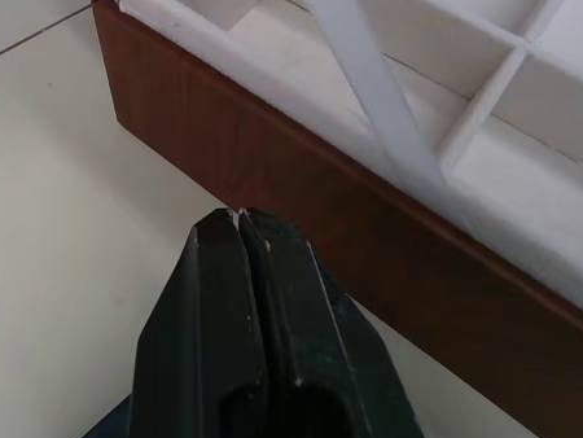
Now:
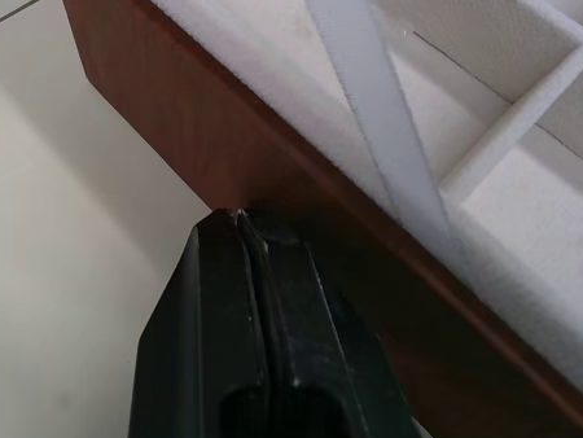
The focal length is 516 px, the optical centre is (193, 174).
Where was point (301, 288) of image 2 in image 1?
on the gripper
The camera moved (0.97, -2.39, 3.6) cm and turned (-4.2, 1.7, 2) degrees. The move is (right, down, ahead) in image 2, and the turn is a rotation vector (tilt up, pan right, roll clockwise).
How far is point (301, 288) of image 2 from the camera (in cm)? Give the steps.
Same point in image 1: it moves with the camera, so can't triangulate
Depth ≈ 6.8 cm
